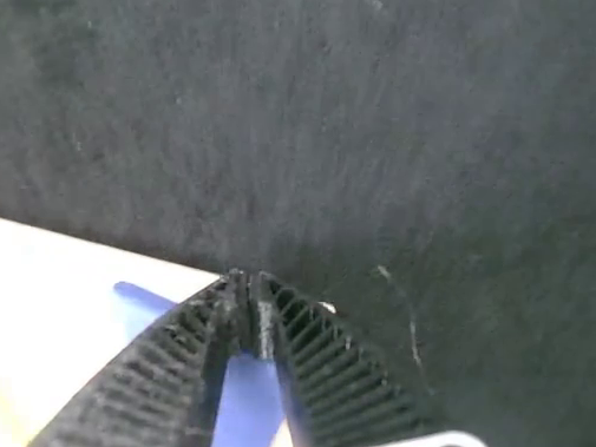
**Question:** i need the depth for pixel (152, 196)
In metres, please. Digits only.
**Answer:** 0.134

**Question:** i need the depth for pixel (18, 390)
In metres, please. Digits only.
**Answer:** 0.137

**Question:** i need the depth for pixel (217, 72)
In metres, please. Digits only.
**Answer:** 0.131

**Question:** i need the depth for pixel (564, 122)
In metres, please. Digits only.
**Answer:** 0.136

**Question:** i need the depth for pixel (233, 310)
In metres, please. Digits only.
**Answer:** 0.119

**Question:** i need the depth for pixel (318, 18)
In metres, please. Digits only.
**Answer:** 0.131

